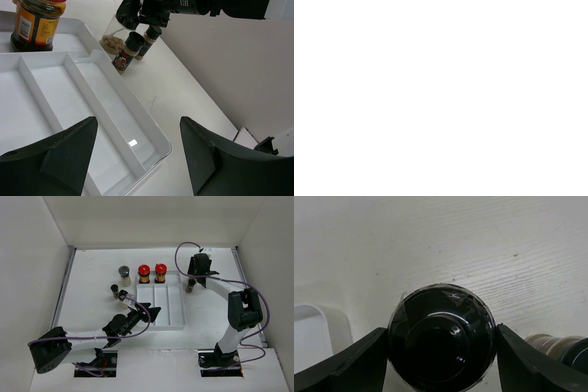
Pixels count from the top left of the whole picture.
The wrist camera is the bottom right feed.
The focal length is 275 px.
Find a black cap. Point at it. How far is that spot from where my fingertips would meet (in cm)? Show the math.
Where the fingertips would meet: pixel (442, 332), depth: about 14.9 cm
Black cap: pixel (442, 339), depth: about 12.5 cm
Ahead = object depth - fingertip depth = 12.5 - 14.9 = -2.4 cm
Right of the fingertips: about 0.1 cm
Down from the fingertips: about 0.0 cm
Straight-line distance = sqrt(ahead^2 + right^2 + down^2) = sqrt((-2.4)^2 + 0.1^2 + 0.0^2) = 2.4 cm
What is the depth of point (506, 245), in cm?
25.4
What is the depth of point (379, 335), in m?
0.13
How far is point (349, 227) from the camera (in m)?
0.26
